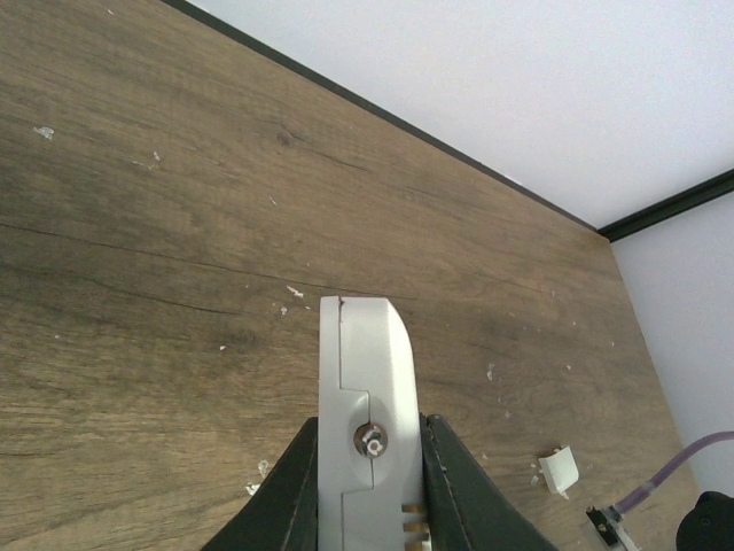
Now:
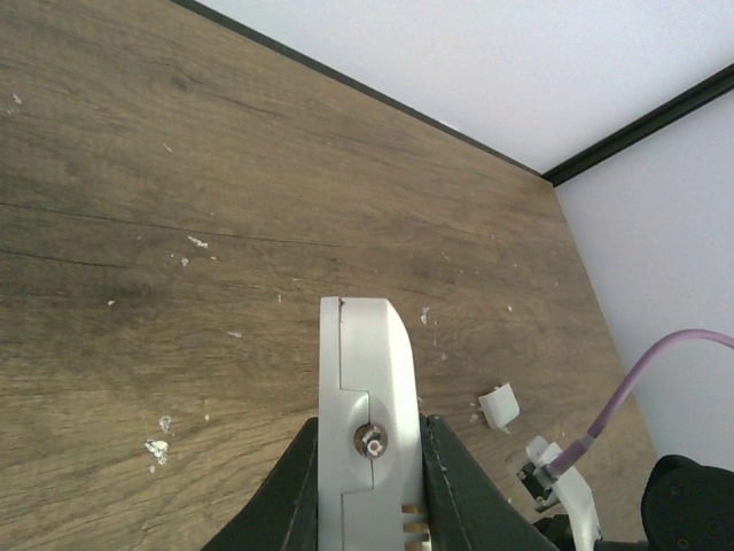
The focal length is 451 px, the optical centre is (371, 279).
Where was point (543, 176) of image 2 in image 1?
[599, 231]
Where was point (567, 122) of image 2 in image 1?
[629, 182]
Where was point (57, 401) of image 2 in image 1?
[176, 440]
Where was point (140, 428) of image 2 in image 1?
[242, 471]
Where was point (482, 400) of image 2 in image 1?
[542, 461]
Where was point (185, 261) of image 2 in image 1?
[284, 309]
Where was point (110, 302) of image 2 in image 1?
[222, 347]
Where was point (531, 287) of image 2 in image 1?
[589, 346]
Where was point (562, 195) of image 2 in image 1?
[618, 252]
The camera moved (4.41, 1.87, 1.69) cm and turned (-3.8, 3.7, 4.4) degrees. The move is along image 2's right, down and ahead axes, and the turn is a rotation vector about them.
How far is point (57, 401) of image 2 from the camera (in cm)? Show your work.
Match in image 1: (176, 440)
Lens distortion: small
Corrected for the turn = (176, 440) rotated by (3.8, -3.7, -4.4) degrees = (157, 427)
Disparity in x = 157 - 57 = 100 px
Pixels from centre = 157 - 371 = -214 px
Depth = (focal length * move right - pixels from centre * move ahead) / disparity = (451 * 4.41 - (-214) * 1.69) / 100 = (1988.91 - (-361.66)) / 100 = 2350.57 / 100 = 23.5 cm
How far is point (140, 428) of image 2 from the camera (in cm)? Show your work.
Match in image 1: (242, 471)
Lens distortion: small
Corrected for the turn = (242, 471) rotated by (3.8, -3.7, -4.4) degrees = (228, 450)
Disparity in x = 228 - 140 = 88 px
Pixels from centre = 228 - 371 = -143 px
Depth = (focal length * move right - pixels from centre * move ahead) / disparity = (451 * 4.41 - (-143) * 1.69) / 88 = (1988.91 - (-241.67)) / 88 = 2230.58 / 88 = 25.3 cm
